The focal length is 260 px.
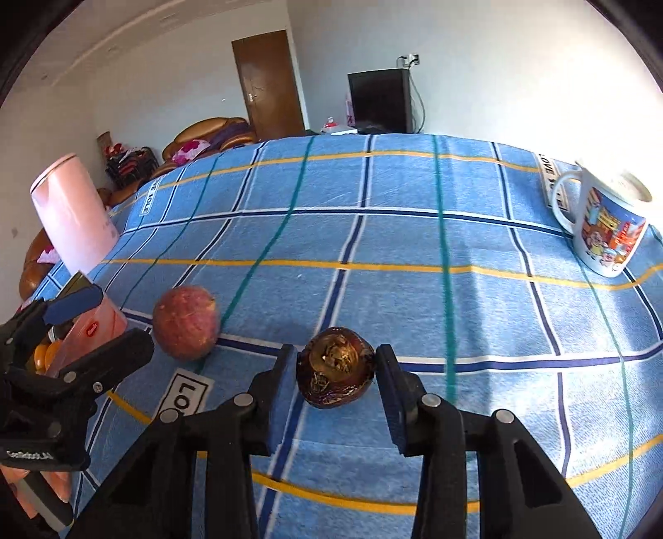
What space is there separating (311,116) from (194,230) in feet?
13.212

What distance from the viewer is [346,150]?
0.893ft

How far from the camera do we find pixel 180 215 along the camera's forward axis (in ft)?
1.033

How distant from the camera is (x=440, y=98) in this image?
3.374ft

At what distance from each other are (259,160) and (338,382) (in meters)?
0.305

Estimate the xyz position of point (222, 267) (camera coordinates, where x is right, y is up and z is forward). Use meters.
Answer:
(-0.104, 0.017, 0.221)

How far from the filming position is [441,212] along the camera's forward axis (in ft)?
0.746

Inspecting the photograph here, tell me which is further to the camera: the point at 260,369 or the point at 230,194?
the point at 230,194

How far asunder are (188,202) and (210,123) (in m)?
3.676

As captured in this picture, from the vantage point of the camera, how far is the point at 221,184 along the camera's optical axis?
309 mm

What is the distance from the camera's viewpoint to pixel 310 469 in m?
0.100

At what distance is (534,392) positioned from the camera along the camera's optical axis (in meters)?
0.100

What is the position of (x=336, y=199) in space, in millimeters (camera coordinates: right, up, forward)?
(2, 90, 257)

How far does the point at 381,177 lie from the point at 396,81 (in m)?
1.340

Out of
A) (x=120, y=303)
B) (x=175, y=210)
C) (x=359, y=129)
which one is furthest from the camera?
(x=359, y=129)

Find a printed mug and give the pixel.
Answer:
(605,232)

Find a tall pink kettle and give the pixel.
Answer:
(73, 220)

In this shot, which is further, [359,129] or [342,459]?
[359,129]

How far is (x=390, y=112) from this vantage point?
1.278 m
